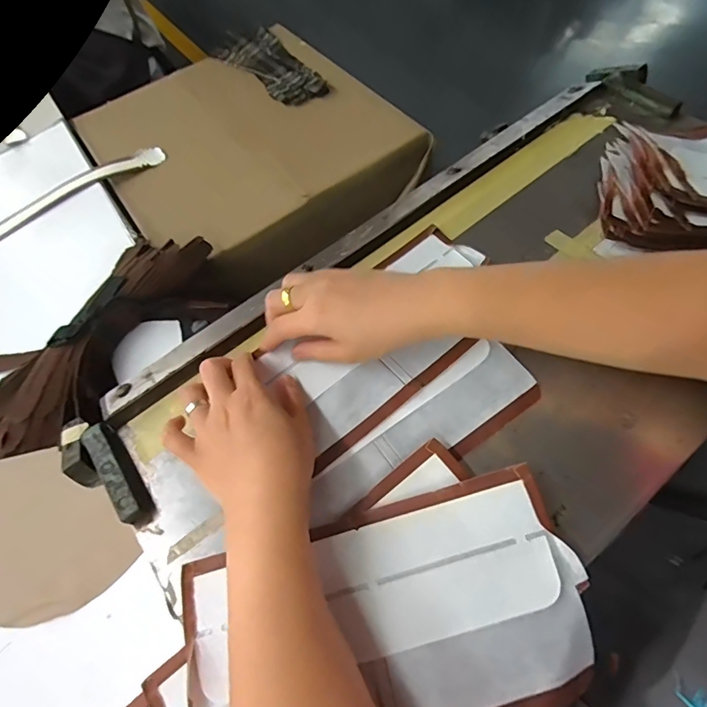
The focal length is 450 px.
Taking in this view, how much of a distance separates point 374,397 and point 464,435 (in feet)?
0.231

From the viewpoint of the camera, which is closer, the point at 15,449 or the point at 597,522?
the point at 597,522

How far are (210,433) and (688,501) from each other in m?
0.449

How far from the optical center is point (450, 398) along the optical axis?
1.103ft

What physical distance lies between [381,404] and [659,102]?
436mm

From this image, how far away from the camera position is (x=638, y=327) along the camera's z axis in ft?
0.902

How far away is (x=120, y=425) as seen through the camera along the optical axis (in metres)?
0.353

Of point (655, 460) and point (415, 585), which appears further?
point (655, 460)

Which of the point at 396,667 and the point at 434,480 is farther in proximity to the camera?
the point at 434,480

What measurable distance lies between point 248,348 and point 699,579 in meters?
0.393

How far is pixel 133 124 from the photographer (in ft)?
2.586

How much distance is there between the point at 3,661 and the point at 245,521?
1.093ft

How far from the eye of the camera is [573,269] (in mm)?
291

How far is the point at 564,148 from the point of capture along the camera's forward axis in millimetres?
465

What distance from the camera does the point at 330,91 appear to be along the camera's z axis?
0.784m

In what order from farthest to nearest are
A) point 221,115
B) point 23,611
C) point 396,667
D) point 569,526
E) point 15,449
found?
point 221,115, point 15,449, point 23,611, point 569,526, point 396,667

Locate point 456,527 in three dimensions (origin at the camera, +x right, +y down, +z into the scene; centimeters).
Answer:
(6.4, 10.9, 28.5)

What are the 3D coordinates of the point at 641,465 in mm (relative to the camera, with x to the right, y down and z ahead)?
(193, 75, 304)

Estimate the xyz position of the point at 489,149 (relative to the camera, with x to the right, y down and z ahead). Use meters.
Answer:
(0.136, -0.204, 0.455)

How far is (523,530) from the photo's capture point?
278 millimetres

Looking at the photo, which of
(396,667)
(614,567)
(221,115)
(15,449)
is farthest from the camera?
(221,115)

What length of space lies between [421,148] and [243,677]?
0.693 meters

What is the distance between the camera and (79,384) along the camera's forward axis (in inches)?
18.55
